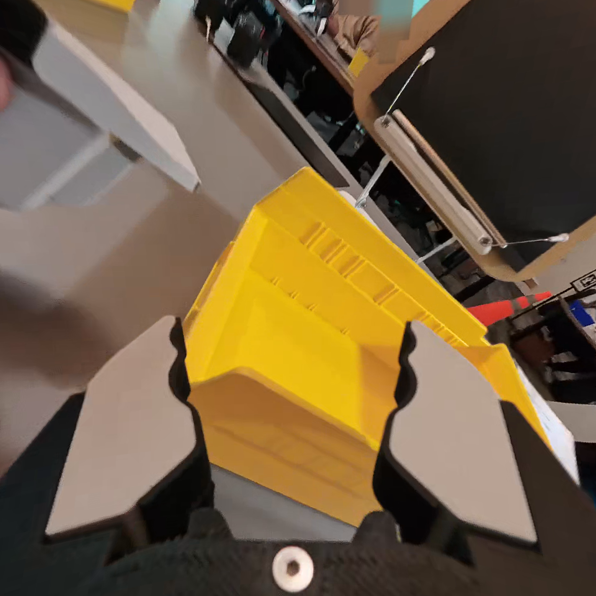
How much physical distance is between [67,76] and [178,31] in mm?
599

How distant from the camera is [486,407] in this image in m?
0.084

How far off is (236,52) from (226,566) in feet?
2.631

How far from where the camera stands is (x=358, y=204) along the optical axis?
60.0cm

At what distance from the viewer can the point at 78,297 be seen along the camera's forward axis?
19.9 centimetres

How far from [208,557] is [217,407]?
0.093m

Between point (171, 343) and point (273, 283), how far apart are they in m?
0.225

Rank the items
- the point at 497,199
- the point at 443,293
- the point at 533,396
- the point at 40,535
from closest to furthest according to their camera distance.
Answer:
the point at 40,535, the point at 443,293, the point at 497,199, the point at 533,396

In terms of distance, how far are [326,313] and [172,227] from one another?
164mm

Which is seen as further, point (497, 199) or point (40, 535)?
point (497, 199)

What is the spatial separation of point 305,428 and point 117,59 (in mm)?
452

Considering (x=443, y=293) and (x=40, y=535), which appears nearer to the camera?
(x=40, y=535)

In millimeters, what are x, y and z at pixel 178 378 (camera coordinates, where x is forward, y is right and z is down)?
(95, -34, 24)

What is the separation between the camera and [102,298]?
20.9cm

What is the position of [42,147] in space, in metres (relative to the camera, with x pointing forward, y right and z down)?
(0.117, -0.084, -0.048)

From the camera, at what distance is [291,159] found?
1.897 feet

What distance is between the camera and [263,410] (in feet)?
0.447

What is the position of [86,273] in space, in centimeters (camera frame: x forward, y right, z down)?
(21.2, -13.2, -1.3)

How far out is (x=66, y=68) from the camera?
0.354 feet

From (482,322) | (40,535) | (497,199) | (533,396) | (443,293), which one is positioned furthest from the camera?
(482,322)

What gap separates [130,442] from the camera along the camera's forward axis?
0.071m

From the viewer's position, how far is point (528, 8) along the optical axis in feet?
1.416

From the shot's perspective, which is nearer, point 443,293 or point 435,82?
point 443,293
